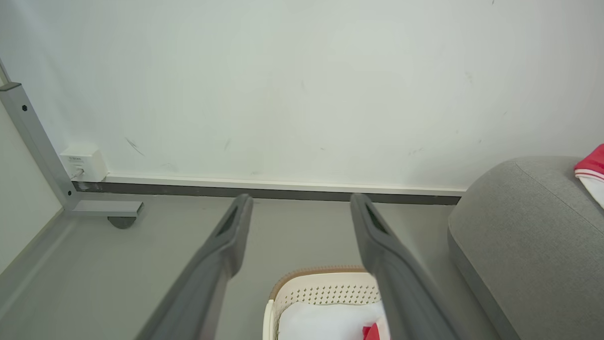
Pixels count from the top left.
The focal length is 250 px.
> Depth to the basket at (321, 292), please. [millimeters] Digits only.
479
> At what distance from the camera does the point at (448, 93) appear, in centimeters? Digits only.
66.7
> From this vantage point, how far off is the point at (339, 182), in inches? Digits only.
32.1
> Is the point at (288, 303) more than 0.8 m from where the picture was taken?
no
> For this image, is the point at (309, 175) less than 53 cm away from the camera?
no
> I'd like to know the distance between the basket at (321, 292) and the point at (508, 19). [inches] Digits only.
29.6
